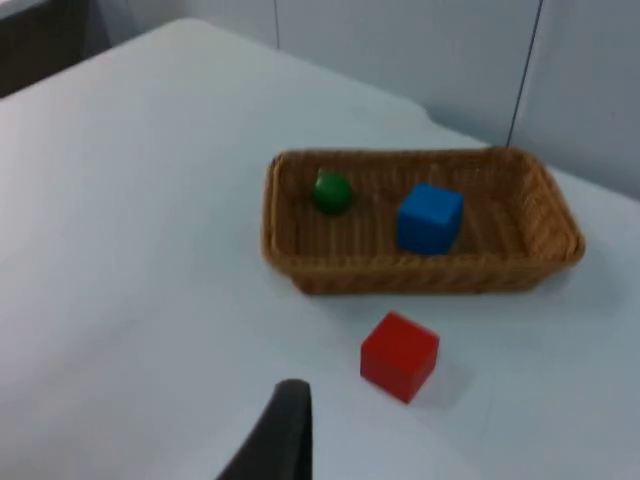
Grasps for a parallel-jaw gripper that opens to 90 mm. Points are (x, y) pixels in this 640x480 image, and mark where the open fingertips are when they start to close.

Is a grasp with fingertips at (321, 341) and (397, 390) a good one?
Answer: No

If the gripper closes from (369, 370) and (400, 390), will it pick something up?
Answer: No

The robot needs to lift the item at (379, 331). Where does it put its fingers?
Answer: [[368, 330], [419, 406]]

